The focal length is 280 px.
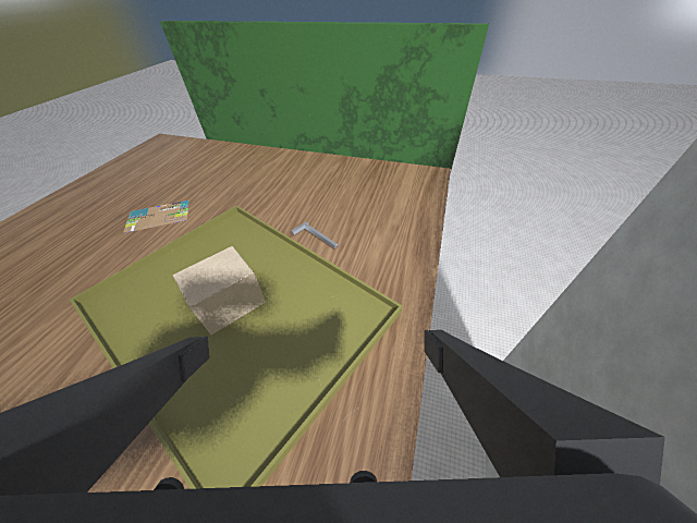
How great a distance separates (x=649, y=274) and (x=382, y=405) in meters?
0.459

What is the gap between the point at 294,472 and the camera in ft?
0.682

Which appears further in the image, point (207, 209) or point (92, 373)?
point (207, 209)

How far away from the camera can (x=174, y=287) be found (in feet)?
1.076

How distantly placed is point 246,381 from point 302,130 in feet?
2.006

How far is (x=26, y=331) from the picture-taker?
296 millimetres

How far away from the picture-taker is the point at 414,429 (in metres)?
0.224

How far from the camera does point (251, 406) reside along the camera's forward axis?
0.237 meters

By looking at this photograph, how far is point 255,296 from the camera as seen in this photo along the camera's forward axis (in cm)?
29.4

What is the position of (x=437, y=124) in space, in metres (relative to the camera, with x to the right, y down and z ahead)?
(0.185, -0.286, 0.587)

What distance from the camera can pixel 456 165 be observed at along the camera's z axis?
211.0cm

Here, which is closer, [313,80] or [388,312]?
[388,312]

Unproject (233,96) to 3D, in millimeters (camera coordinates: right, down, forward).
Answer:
(-277, -398, 679)

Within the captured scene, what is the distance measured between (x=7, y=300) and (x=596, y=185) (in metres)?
2.621

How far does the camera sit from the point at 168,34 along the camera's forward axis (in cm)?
62.2

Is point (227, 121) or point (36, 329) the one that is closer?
point (36, 329)

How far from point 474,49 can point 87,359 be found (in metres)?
0.692
